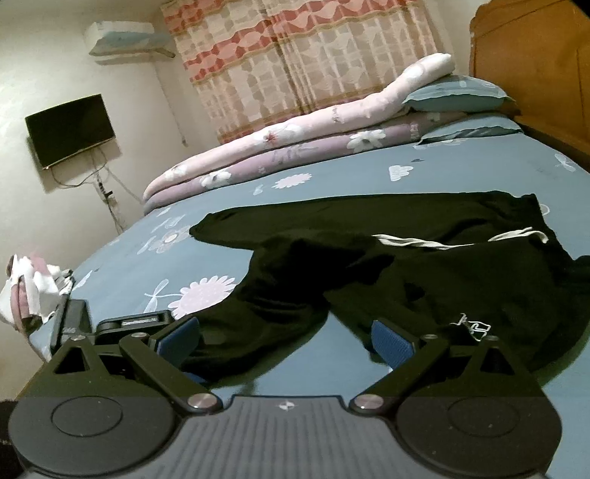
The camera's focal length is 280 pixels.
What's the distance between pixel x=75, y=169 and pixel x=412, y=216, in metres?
2.182 m
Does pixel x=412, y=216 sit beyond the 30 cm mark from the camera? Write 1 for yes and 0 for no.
1
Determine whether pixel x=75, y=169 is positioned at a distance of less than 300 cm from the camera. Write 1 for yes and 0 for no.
1
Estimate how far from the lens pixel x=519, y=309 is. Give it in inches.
8.4 in
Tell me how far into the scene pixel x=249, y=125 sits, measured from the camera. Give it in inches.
105.1 in
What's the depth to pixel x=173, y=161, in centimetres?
251.6 cm
